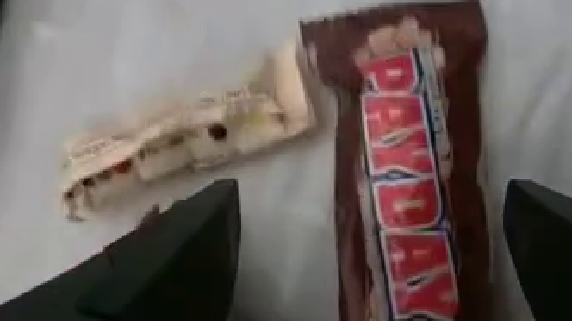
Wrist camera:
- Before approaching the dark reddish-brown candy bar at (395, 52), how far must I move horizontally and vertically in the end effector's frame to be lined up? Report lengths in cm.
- right 0.4 cm, up 2.7 cm
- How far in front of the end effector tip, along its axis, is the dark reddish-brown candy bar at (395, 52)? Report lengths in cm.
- 2.1 cm
